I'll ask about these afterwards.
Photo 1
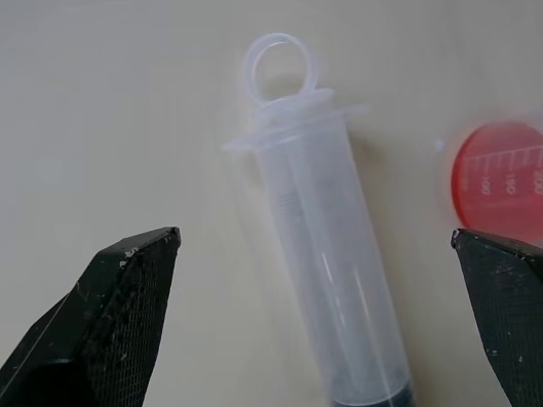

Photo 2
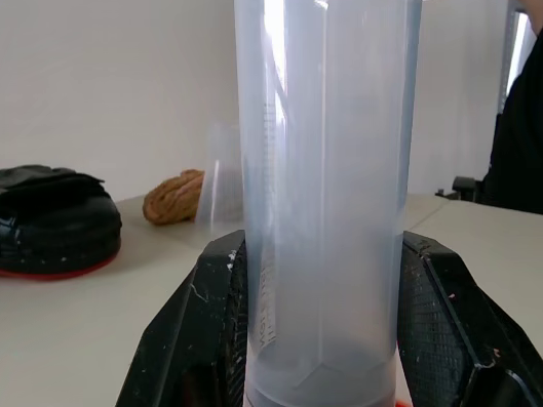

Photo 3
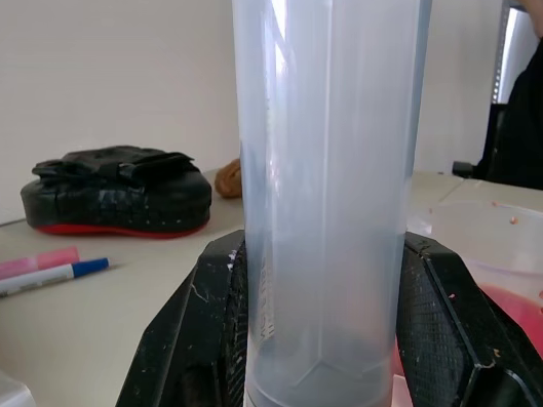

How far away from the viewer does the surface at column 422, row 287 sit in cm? 7.3 cm.
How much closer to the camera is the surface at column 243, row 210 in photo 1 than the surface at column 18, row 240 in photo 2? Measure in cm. 17.7 cm.
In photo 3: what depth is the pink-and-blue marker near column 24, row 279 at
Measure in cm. 34.4 cm.
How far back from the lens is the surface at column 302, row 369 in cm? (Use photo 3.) 8.2 cm.
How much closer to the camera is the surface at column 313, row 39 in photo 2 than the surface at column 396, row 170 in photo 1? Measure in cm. 10.7 cm.
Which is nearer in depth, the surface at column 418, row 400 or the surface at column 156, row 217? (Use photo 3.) The surface at column 418, row 400.
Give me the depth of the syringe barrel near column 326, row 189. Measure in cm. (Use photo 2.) 8.0 cm.
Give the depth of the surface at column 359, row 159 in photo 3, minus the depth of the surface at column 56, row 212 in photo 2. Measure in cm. -30.3 cm.
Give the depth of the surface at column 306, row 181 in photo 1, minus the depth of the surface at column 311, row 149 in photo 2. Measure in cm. 9.3 cm.
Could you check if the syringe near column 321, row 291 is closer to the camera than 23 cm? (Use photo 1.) Yes.
